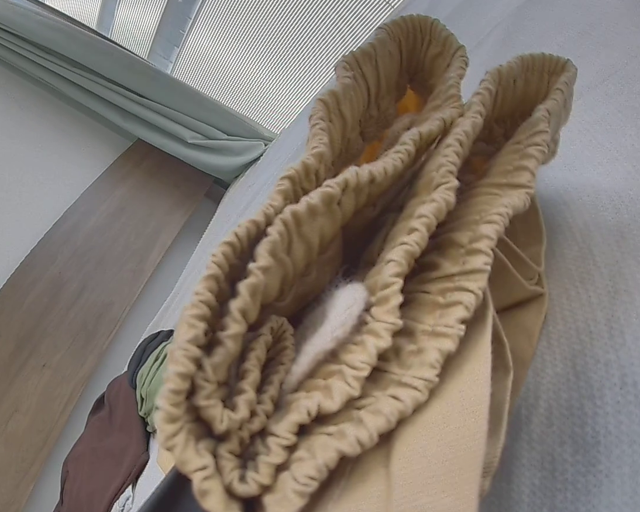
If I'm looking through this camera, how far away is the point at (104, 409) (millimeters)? 378 millimeters
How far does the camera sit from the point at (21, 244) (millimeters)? 688 millimeters
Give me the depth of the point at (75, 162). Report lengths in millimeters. 927 millimeters
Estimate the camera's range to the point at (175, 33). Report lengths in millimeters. 883 millimeters
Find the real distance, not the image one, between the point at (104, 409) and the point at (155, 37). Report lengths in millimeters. 1240 millimeters
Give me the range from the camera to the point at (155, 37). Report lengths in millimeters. 892 millimeters
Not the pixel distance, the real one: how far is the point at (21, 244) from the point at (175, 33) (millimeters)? 941 millimeters
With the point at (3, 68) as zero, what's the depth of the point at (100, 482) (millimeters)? -550 millimeters
